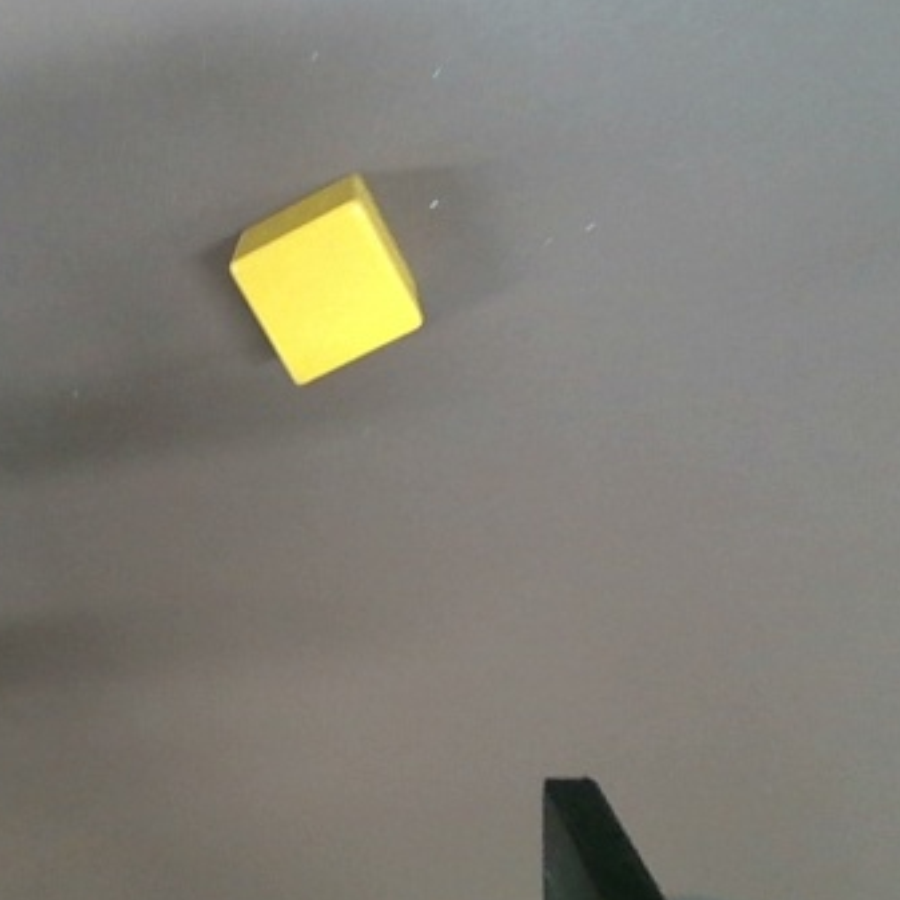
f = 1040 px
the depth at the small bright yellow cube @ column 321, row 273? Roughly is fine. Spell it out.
fourteen inches
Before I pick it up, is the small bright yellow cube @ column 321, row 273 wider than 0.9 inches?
yes
